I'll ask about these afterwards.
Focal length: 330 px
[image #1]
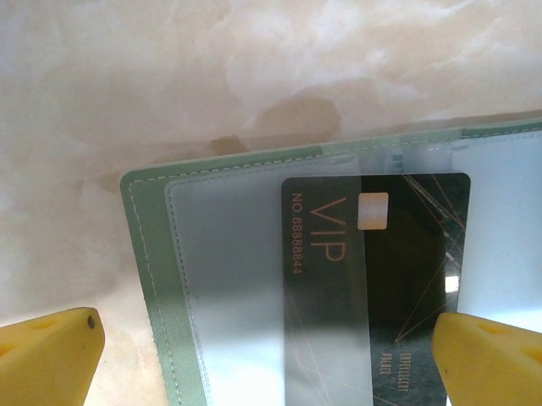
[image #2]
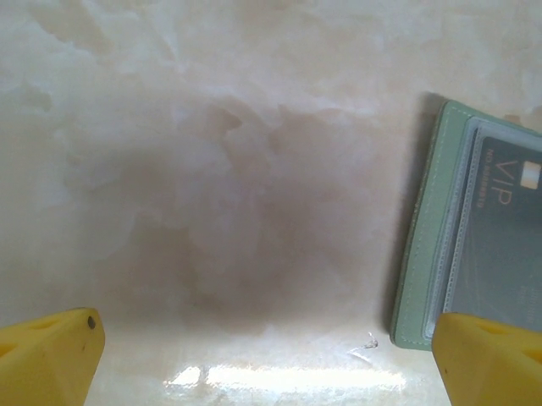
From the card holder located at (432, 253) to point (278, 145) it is 8 centimeters.
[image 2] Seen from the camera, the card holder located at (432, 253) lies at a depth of 14 centimeters.
